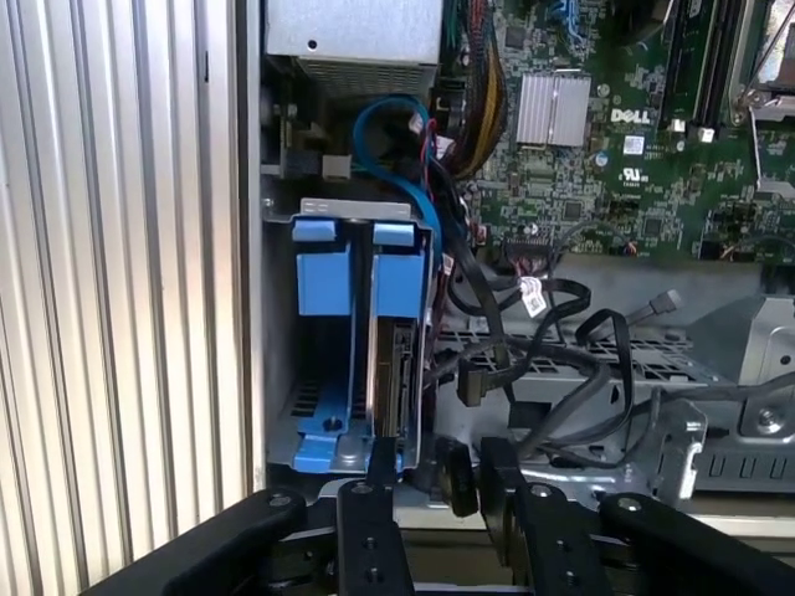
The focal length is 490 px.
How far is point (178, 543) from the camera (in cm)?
9.1
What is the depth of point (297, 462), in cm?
21.6
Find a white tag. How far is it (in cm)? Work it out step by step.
Pixel: (534, 301)
Endpoints: (528, 277), (537, 314)
Size in the image = sqrt((537 - 528)^2 + (314 - 277)^2) = 38 px
Physical size ≈ 2.1 cm
Distance = focal length * physical size / size in the image = 490 * 2.1 / 38 = 27.1 cm
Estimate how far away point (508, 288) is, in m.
0.340
